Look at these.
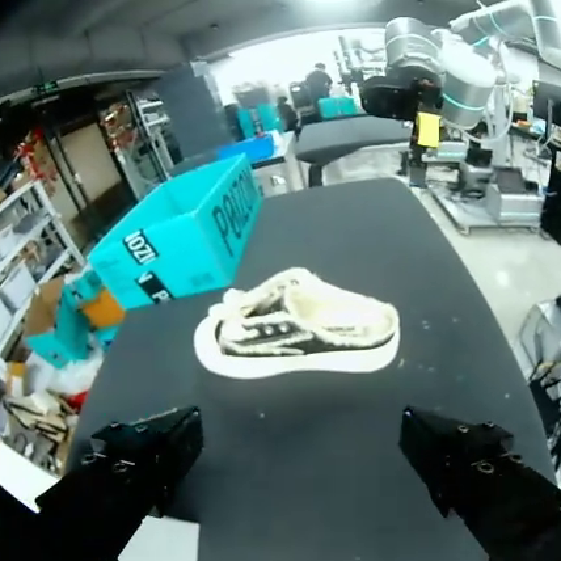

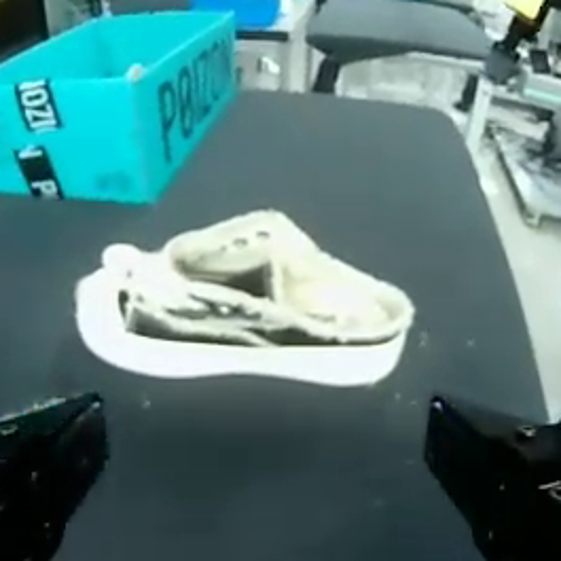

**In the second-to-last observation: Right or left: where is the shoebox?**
left

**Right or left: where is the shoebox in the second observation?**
left

